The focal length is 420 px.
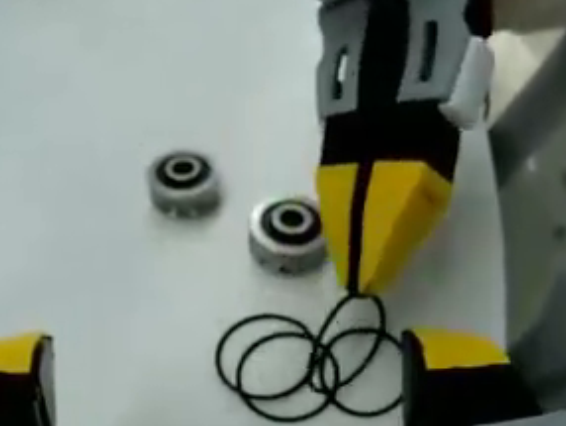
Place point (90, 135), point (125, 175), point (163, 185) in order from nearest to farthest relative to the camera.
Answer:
point (163, 185) → point (125, 175) → point (90, 135)

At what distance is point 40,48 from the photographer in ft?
1.237

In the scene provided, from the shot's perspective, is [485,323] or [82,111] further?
[82,111]

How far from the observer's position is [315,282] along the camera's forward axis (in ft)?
0.693

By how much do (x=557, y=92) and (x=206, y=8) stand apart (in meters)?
0.399

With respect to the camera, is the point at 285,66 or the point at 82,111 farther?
the point at 285,66

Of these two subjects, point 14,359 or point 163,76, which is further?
point 163,76

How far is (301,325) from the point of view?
0.192m

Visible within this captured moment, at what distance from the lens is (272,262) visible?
20.8 cm

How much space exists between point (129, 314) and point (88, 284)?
29mm

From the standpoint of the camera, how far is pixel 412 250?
0.145 meters

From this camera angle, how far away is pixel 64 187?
9.43 inches

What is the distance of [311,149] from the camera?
0.284 m

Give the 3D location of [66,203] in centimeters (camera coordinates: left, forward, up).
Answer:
(13.0, 23.1, 0.3)

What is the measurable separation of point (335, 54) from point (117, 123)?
0.607ft

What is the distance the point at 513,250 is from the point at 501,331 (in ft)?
0.327

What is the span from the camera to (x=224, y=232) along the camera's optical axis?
22.8 centimetres

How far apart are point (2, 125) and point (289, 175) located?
0.232 metres

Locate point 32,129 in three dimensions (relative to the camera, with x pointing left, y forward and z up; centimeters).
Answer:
(19.1, 27.7, 5.9)

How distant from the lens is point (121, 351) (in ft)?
0.571

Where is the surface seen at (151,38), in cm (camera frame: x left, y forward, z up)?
(13.5, 39.4, 18.0)

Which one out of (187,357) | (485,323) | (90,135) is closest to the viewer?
(187,357)

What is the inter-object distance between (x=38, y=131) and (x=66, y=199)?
8.6 cm
